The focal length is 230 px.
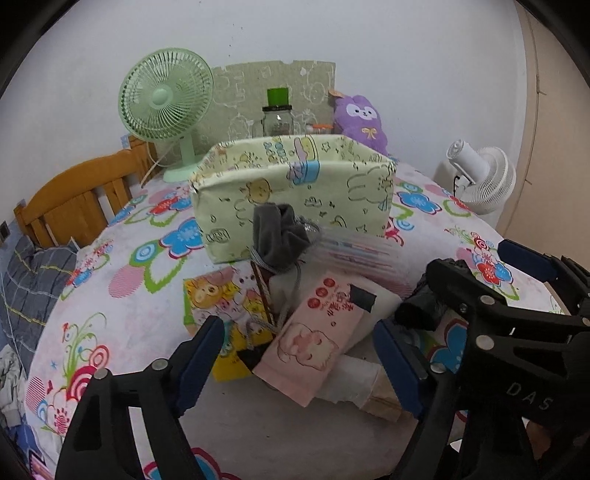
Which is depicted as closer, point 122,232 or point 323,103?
point 122,232

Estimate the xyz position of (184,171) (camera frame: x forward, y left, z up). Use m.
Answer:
(0.465, 0.270, 0.206)

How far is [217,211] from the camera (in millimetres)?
187

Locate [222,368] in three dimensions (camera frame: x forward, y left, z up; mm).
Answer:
(122, 46, -68)

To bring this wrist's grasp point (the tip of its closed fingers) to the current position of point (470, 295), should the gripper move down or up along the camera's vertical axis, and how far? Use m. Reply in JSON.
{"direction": "up", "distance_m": 0.018}

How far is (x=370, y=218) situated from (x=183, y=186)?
405 mm

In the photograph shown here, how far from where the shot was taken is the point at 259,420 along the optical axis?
11.8cm

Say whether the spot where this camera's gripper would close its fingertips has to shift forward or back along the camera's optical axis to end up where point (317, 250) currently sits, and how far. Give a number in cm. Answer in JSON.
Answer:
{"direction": "forward", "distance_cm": 6.3}

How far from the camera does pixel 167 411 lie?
0.05 meters

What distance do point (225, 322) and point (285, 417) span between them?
7.3cm

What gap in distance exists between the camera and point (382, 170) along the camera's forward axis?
0.19m

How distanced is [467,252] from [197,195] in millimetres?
319

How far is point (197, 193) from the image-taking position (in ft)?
0.56

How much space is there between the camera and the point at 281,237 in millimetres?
169

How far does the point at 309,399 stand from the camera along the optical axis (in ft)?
0.36

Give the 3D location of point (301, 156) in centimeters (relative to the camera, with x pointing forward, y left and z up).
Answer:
(31.0, -0.5, 14.9)

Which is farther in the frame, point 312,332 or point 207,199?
point 207,199

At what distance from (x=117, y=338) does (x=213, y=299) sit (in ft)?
0.43

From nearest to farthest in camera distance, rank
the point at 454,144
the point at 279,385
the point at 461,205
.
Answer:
the point at 279,385, the point at 461,205, the point at 454,144

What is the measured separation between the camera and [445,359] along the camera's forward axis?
140 mm

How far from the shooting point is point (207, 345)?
0.09 m

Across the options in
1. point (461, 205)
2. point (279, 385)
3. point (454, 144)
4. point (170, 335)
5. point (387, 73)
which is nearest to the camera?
point (279, 385)

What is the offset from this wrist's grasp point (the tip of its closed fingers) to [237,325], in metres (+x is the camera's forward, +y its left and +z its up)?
(0.006, 0.038, -0.008)

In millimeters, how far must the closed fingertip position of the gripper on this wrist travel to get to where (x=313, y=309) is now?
19

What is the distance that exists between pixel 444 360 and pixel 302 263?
5.71 inches

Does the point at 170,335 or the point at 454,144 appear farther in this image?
the point at 454,144

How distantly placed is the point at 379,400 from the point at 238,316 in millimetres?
106
